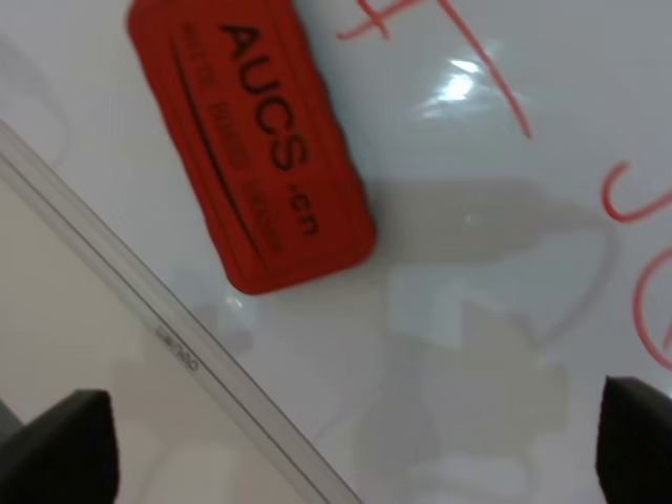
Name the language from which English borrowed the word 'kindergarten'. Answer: English borrowed the word 'kindergarten' from German.
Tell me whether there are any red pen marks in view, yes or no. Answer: Yes, there are.
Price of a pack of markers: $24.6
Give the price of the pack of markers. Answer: $24.6
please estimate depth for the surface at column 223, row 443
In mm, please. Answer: 269 mm
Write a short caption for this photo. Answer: Board eraser on a marked whiteboard
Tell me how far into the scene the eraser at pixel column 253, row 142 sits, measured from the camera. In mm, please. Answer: 223 mm
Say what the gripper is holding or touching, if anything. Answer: The gripper doesn't appear to be holding anything.
